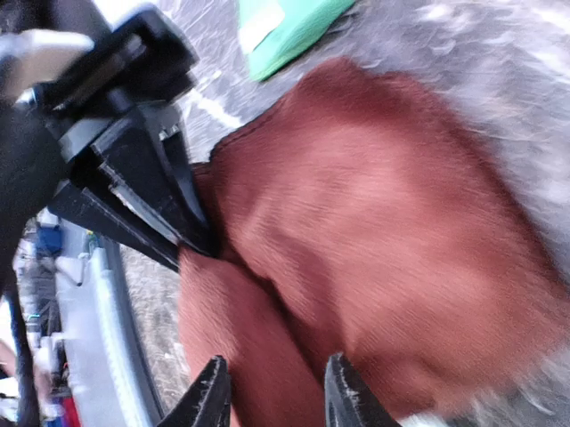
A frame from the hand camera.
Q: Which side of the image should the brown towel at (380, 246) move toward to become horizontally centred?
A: left
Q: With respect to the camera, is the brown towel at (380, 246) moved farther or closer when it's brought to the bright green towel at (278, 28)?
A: farther
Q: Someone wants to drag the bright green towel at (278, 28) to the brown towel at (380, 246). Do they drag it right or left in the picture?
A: right
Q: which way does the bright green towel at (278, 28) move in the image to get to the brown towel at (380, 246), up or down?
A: down
